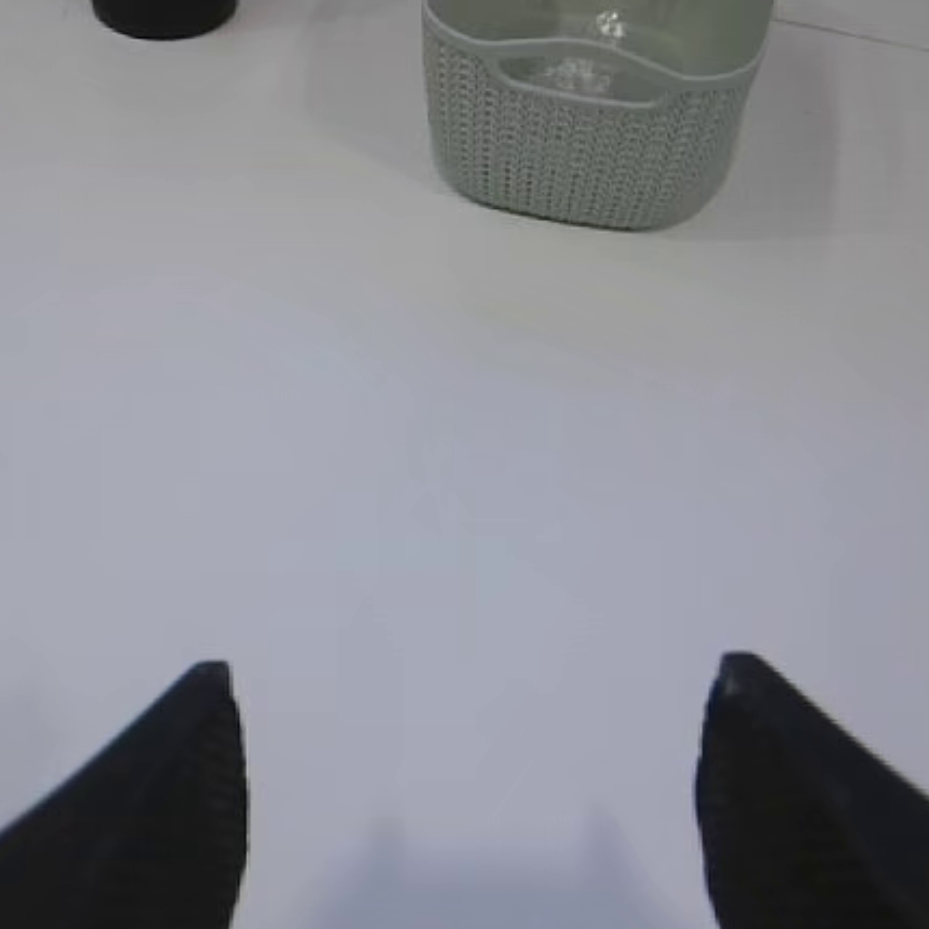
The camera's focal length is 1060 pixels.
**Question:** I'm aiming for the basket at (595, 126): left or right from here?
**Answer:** right

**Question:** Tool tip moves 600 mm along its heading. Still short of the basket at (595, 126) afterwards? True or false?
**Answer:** False

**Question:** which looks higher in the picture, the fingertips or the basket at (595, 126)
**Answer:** The basket at (595, 126)

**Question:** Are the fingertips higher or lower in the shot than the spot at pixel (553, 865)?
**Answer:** Higher

